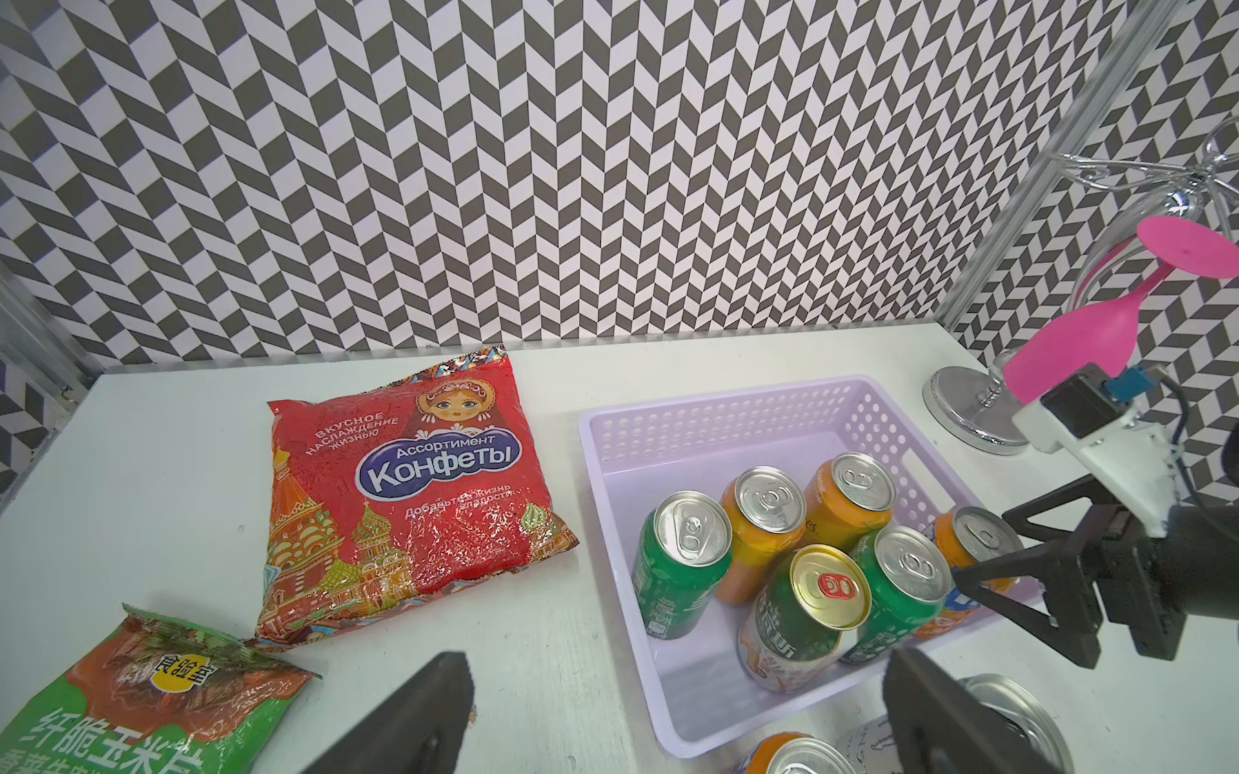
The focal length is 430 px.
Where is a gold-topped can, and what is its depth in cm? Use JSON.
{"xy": [810, 605], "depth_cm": 28.2}
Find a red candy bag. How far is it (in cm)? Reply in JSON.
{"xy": [410, 498], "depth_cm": 34.3}
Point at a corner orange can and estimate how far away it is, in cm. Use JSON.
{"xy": [849, 495], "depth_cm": 34.5}
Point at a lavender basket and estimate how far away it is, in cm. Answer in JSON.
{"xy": [660, 447], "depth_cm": 46.4}
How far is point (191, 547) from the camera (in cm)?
34.4
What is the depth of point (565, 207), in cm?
48.6
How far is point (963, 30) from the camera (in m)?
0.494
